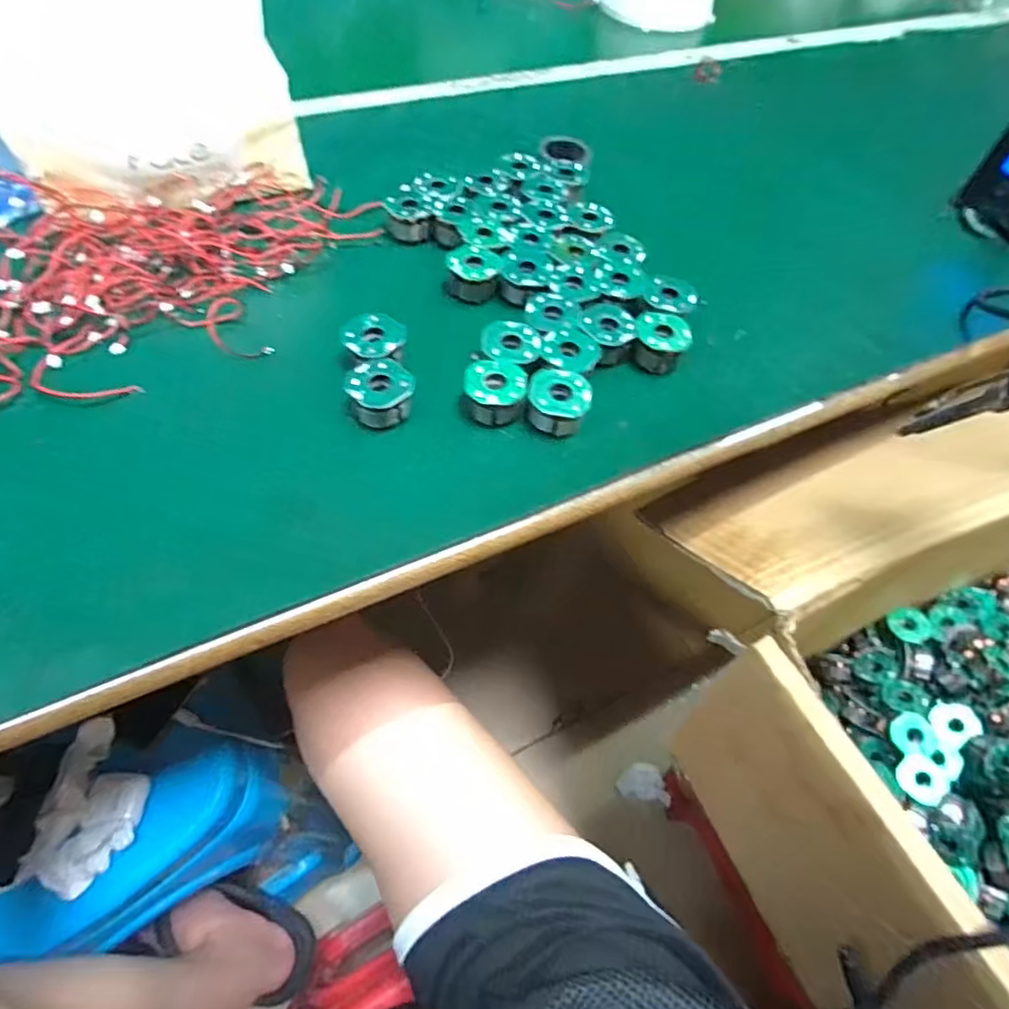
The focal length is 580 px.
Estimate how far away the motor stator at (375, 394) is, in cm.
29.6
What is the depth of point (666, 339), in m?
0.324
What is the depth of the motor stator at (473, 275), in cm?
35.4
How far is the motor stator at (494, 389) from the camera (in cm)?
30.1
